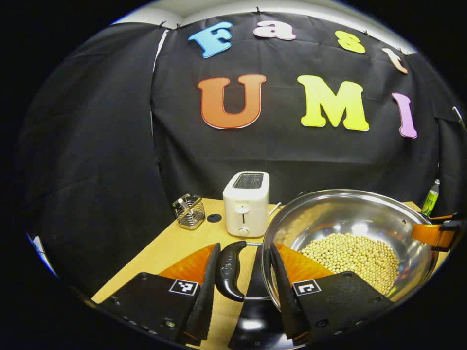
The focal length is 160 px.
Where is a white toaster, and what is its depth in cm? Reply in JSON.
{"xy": [246, 203], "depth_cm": 37.3}
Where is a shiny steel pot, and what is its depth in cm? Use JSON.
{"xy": [353, 218], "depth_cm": 20.5}
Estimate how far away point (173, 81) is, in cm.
56.3
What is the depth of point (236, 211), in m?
0.380
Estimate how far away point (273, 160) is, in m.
0.649
